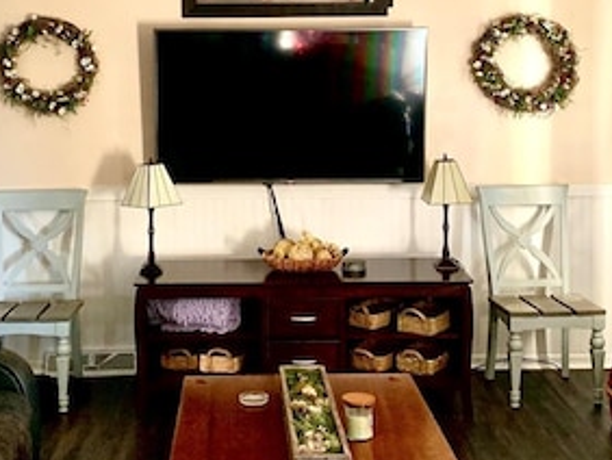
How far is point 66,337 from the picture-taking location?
172 inches

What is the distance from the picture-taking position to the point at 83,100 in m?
4.70

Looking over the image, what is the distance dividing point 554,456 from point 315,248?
1.37m

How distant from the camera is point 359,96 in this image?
4666 mm

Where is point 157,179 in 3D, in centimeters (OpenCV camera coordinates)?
(-71, -25, 447)

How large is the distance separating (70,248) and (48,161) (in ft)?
1.51

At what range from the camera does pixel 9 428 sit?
3.09 metres

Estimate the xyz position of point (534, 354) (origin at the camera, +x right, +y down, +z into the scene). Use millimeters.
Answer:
(1196, 639, 5122)

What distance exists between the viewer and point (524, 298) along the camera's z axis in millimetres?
4681

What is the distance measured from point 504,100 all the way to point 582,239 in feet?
2.81

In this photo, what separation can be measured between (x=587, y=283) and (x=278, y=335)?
1.73m

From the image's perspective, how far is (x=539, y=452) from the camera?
13.4 ft

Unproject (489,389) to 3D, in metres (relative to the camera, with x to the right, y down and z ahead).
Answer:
(0.89, 0.76, 4.78)

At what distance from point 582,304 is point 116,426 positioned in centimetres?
223

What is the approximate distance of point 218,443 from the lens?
9.78ft

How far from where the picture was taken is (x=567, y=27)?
481 cm

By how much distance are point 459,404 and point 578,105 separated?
5.43 ft

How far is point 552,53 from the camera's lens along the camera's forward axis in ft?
15.7
